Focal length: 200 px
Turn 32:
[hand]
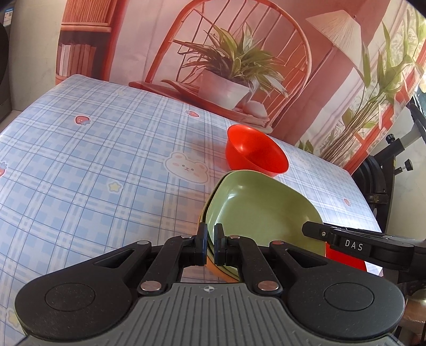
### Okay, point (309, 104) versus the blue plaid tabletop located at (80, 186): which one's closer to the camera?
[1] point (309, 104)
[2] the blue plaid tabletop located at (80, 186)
[2]

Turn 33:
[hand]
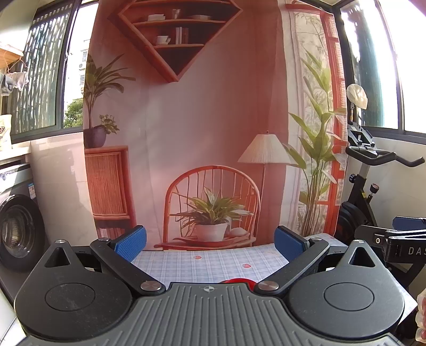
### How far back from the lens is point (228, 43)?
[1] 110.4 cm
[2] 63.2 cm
[2]

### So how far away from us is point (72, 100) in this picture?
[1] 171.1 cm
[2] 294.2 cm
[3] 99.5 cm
[3]

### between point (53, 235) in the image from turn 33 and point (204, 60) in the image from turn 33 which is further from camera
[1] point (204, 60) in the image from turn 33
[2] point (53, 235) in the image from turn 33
[2]

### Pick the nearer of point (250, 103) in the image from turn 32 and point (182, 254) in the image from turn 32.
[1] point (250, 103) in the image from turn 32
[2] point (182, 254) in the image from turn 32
[2]

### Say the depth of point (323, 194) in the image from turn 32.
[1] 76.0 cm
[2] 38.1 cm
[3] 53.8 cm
[2]

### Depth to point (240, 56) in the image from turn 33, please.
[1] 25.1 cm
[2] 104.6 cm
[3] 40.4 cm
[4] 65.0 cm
[4]

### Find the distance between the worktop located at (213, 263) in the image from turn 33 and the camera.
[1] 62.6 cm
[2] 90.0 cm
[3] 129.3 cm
[1]

